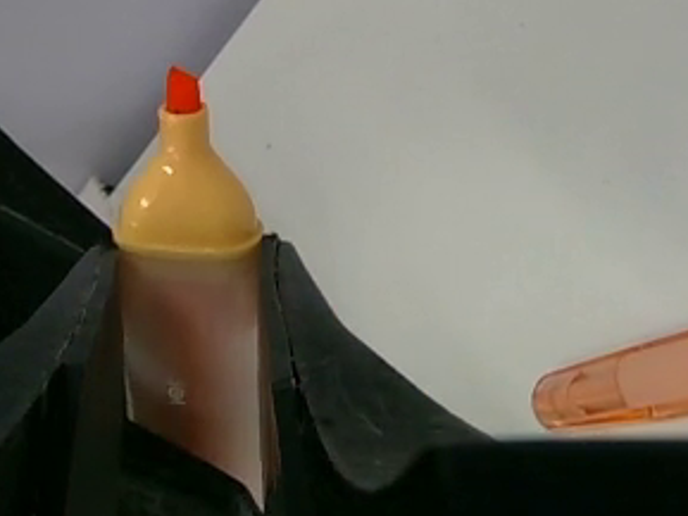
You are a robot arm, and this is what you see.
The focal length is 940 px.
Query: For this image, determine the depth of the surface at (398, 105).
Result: roughly 46.6 centimeters
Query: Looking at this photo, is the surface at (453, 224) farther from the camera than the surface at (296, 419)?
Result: yes
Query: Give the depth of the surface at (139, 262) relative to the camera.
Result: roughly 14.0 centimeters
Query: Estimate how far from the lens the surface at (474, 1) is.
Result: roughly 45.1 centimeters
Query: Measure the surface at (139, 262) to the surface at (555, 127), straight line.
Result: roughly 28.8 centimeters
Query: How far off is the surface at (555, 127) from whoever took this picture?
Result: roughly 39.7 centimeters
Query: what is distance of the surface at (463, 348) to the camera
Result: roughly 39.5 centimeters
